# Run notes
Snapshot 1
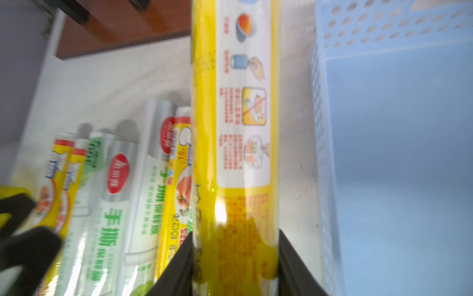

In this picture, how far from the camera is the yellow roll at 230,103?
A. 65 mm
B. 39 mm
A
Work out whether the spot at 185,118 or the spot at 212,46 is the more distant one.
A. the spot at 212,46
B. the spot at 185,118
B
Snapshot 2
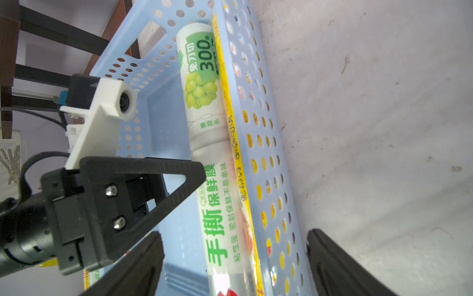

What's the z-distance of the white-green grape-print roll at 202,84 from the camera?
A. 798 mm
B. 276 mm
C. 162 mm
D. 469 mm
C
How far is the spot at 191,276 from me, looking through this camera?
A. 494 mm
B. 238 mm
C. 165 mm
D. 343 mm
B
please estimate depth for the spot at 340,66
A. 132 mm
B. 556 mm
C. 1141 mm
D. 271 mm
A
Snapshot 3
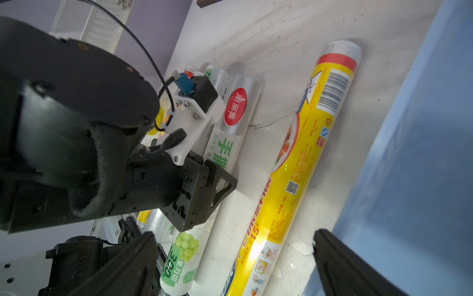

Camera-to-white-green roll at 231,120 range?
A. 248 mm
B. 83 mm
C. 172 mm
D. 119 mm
A
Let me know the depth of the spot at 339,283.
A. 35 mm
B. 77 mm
B
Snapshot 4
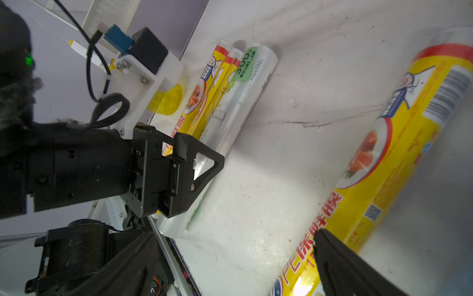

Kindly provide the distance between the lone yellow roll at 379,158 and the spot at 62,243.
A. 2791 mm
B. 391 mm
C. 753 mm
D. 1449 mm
B
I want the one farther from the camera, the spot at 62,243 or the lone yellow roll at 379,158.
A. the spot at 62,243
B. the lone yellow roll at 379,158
A
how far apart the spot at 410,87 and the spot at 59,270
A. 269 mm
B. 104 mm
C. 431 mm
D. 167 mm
C
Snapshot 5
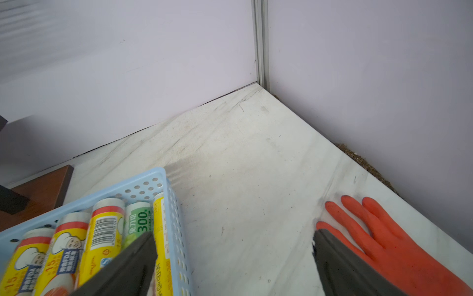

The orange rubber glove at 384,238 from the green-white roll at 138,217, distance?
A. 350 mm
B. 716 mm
A
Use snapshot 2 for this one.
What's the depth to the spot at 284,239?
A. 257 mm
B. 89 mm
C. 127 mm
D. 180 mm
C
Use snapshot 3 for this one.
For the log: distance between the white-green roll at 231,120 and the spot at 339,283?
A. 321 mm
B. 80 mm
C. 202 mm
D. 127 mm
C
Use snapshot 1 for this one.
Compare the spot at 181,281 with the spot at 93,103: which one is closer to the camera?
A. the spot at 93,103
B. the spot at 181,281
B
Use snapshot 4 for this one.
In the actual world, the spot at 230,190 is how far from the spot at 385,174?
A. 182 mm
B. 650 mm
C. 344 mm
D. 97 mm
A
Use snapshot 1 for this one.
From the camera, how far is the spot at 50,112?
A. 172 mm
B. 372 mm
B
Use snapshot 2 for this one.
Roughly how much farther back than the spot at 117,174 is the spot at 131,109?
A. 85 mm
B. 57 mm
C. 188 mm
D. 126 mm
B
